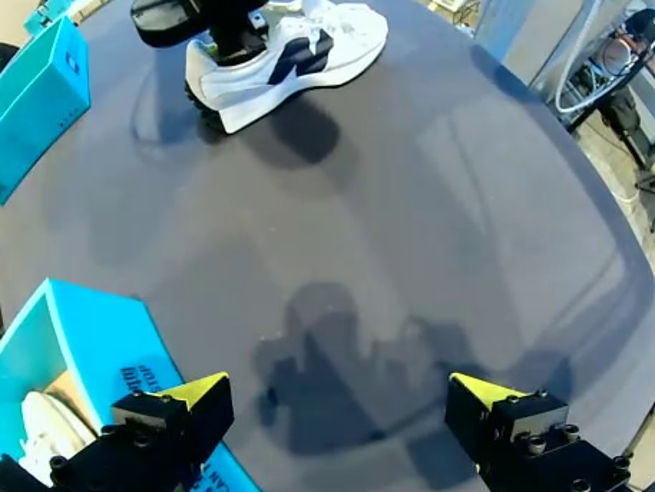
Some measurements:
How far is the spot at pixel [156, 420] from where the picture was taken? Around 0.056m
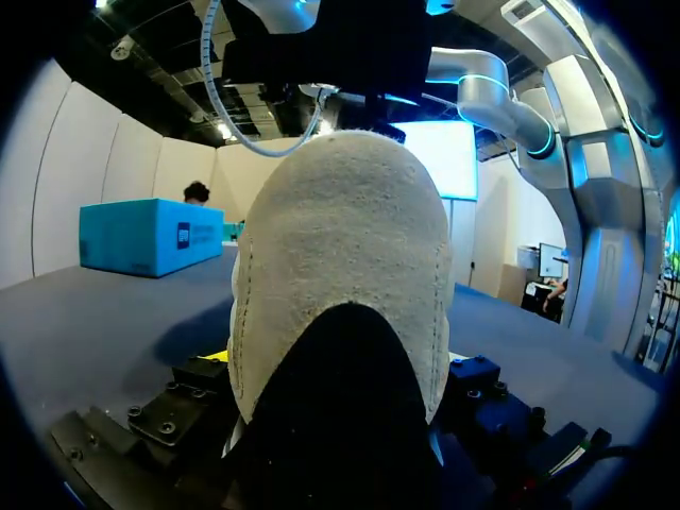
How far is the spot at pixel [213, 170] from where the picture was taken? Around 2.403m
